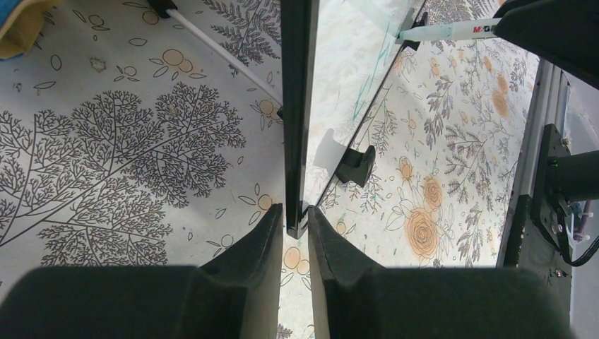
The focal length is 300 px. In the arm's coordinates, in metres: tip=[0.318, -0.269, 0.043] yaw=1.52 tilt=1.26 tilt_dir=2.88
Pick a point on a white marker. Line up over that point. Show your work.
White marker: pixel (477, 28)
Going straight down, the gripper lands at: (266, 220)
Error right in the image ~ 0.076 m
Error up in the image ~ 0.098 m
Image right, in the arm's axes = (cos(yaw), sin(yaw)) = (cos(1.52), sin(1.52)) = (0.051, 0.999)
Image up, in the arm's axes = (-sin(yaw), cos(yaw)) = (-0.999, 0.051)
Move = error right * image right + error up * image up = 0.076 * (0.051, 0.999) + 0.098 * (-0.999, 0.051) = (-0.094, 0.081) m
Goal = tip + move = (0.318, -0.269) + (-0.094, 0.081) = (0.224, -0.188) m
Distance to move = sqrt((-0.094)**2 + 0.081**2) = 0.124 m
Lined up before the move (within 0.02 m)? 0.124 >= 0.02, so no
